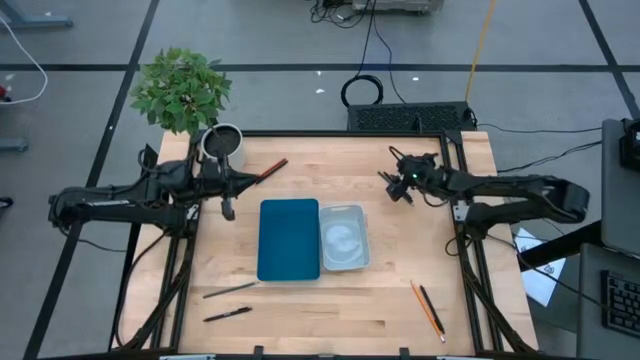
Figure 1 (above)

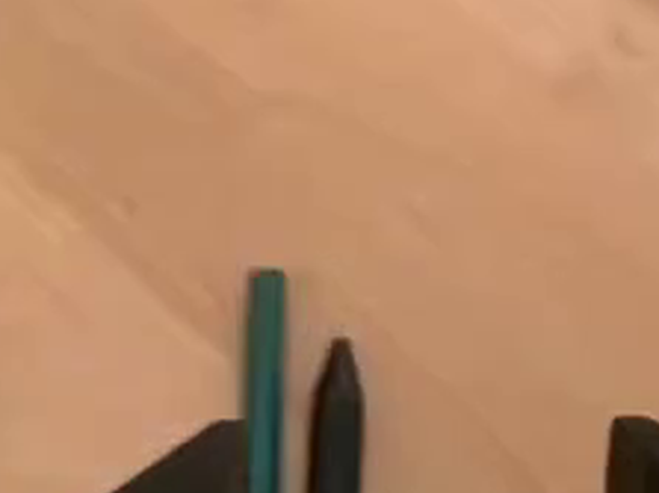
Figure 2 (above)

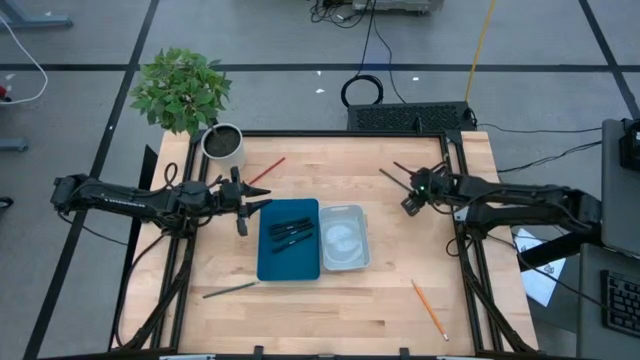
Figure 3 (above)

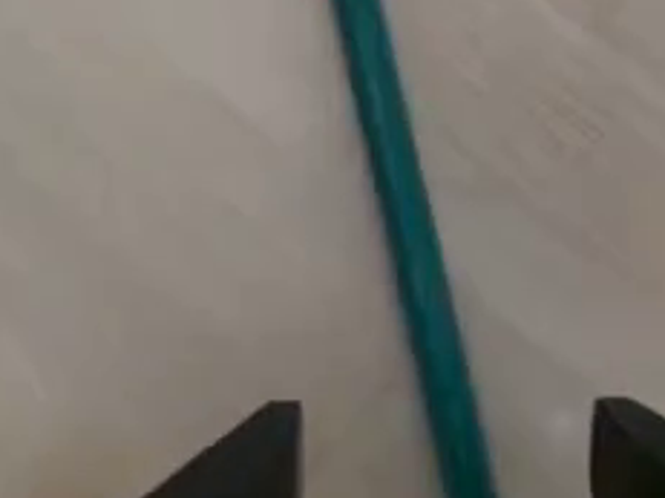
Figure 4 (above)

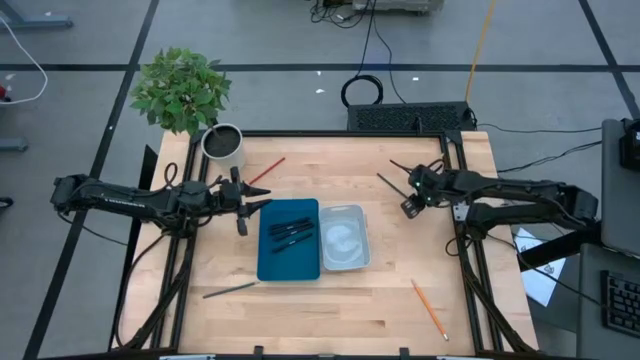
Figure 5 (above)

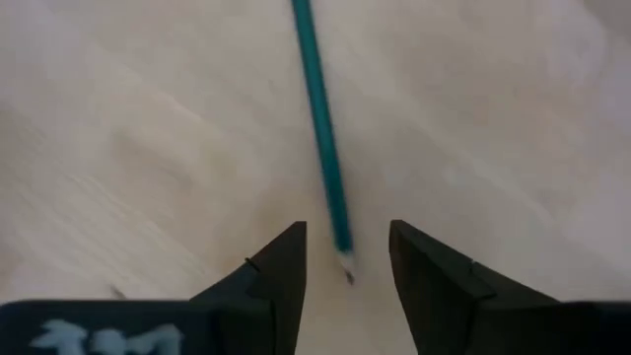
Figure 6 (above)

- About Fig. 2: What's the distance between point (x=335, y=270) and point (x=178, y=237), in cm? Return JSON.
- {"value_cm": 3.1}
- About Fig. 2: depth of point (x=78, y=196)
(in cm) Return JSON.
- {"value_cm": 18.8}
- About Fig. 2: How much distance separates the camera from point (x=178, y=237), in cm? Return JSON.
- {"value_cm": 18.6}
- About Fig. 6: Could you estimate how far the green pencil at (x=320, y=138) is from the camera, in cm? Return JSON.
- {"value_cm": 12.6}
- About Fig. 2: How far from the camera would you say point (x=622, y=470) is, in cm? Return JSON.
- {"value_cm": 10.0}
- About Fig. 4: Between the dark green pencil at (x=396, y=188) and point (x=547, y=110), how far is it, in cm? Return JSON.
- {"value_cm": 2.8}
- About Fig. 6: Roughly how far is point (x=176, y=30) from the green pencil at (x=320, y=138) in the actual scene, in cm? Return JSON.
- {"value_cm": 7.5}
